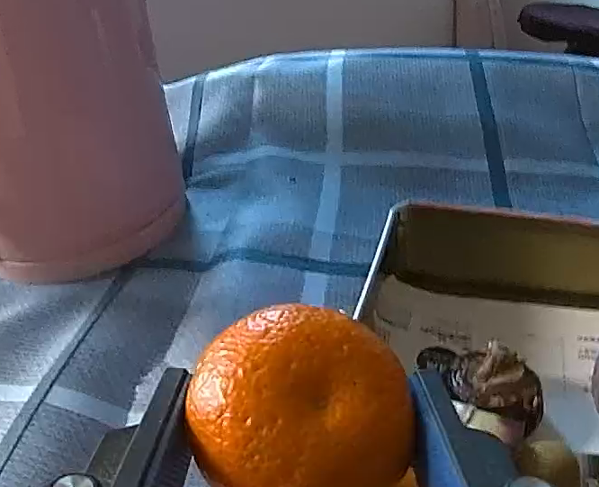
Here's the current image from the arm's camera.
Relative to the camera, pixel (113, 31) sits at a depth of 26 cm.
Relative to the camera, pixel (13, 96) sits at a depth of 23 cm.
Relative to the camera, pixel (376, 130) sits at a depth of 35 cm.
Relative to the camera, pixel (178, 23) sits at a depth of 117 cm.
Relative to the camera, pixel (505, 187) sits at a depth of 32 cm.
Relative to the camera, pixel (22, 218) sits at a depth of 26 cm.
